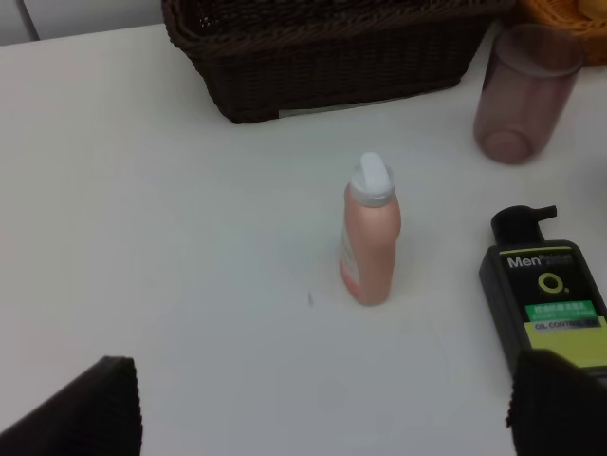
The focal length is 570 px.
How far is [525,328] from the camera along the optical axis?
0.363 meters

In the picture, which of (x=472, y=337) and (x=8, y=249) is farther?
(x=8, y=249)

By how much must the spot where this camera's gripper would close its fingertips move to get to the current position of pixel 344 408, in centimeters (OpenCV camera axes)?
(2.0, 8.4, 25.2)

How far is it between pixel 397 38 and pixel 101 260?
0.299 metres

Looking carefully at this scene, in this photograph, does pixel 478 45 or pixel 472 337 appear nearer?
pixel 472 337

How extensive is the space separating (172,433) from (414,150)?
306 millimetres

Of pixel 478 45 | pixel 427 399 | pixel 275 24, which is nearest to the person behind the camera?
pixel 427 399

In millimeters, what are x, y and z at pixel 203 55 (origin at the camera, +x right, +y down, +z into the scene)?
(-83, -139, 457)

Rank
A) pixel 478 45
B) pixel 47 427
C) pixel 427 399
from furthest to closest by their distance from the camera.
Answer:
pixel 478 45, pixel 427 399, pixel 47 427

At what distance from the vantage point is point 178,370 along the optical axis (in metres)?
0.394

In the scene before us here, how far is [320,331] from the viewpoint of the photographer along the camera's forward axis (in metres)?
0.408

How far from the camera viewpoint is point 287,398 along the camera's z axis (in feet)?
1.246

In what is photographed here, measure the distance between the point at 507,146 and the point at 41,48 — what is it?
1.581 ft

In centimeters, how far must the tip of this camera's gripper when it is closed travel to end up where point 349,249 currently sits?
27.0

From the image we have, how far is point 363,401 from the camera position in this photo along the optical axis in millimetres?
378

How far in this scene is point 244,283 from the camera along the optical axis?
434 millimetres

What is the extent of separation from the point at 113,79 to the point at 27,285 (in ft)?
0.788

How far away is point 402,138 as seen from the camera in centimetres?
52.1

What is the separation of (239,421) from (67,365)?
127mm

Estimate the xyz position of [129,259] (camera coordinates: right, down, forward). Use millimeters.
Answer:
(-139, 22, 449)

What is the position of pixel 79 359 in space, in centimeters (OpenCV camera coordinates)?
(-15.8, 8.8, 40.0)

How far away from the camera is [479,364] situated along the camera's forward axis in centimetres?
39.1

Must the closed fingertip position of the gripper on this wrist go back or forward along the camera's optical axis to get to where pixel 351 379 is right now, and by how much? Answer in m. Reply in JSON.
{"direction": "forward", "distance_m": 0.263}

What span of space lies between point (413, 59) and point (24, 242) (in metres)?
0.359

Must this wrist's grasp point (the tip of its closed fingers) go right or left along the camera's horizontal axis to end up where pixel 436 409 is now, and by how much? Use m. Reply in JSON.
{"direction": "right", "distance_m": 0.079}

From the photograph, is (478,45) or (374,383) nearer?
(374,383)

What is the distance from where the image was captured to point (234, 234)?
1.514 ft
